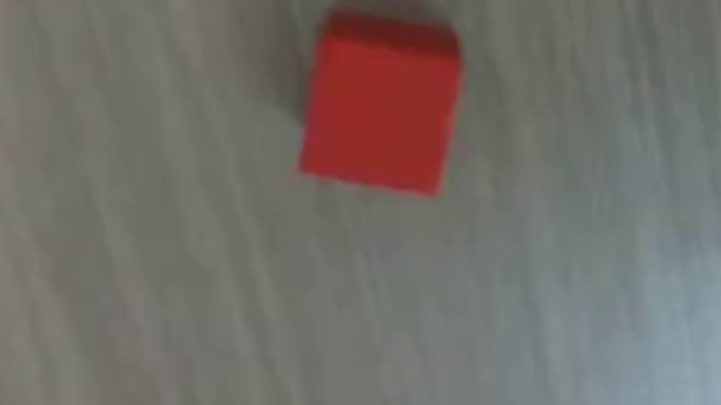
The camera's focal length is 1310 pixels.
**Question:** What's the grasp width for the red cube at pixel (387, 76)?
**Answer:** 24 millimetres

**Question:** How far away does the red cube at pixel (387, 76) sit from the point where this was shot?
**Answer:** 222 millimetres

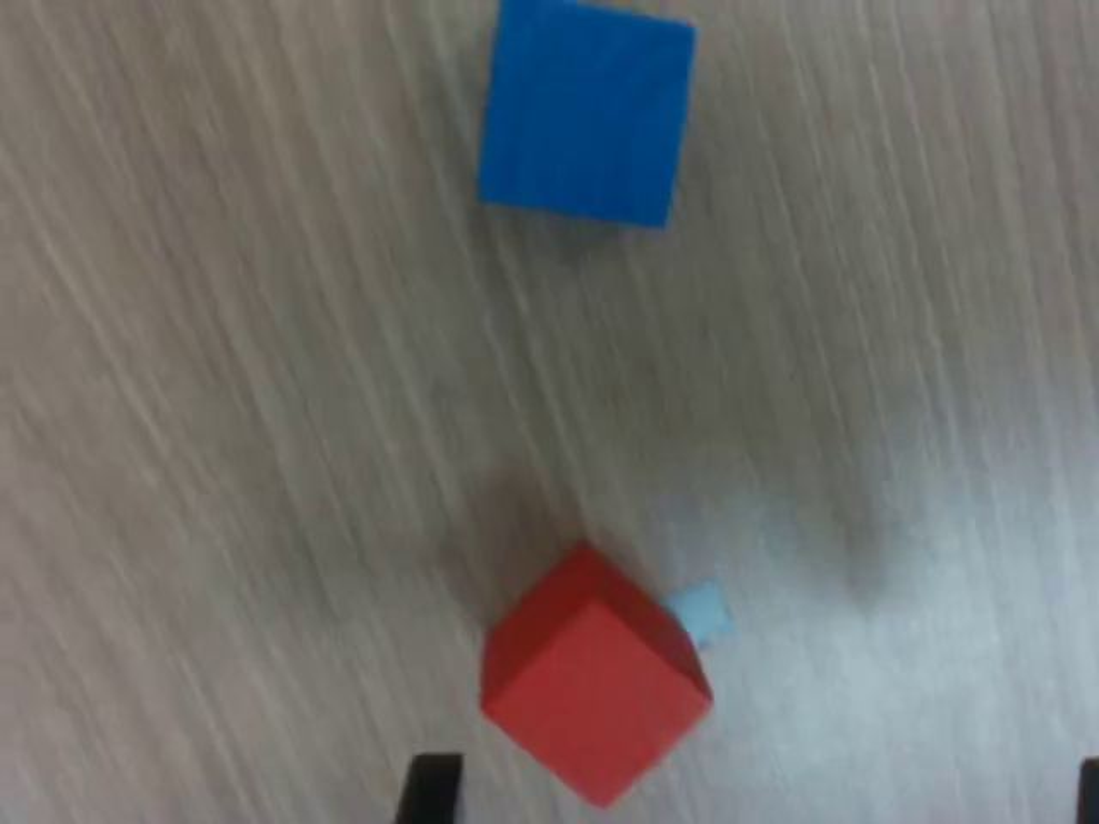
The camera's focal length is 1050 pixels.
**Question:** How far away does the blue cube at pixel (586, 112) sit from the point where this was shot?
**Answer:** 134 millimetres

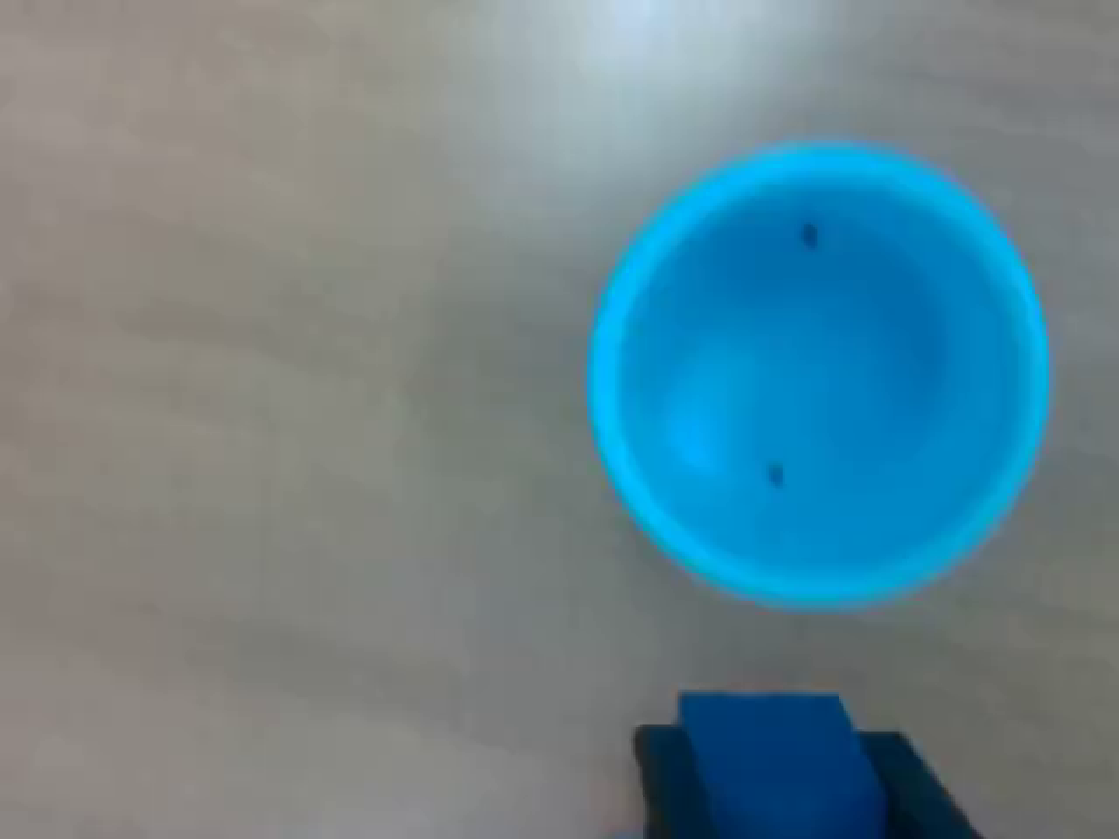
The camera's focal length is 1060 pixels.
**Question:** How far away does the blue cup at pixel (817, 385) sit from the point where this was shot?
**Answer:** 305 millimetres

